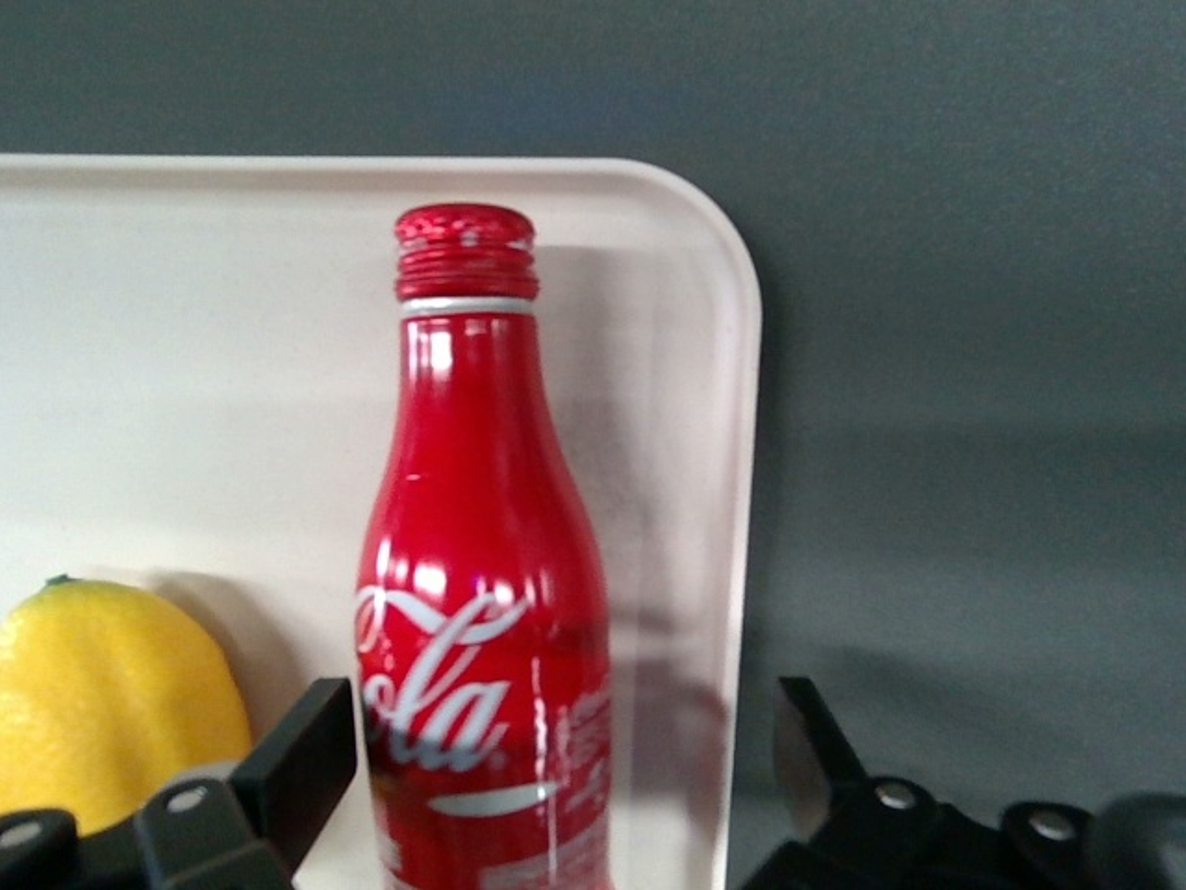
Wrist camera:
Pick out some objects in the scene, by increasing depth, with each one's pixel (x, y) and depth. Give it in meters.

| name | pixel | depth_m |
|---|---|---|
| red Coca-Cola bottle | [482, 609] | 0.124 |
| yellow lemon | [110, 690] | 0.148 |
| white tray | [199, 356] | 0.184 |

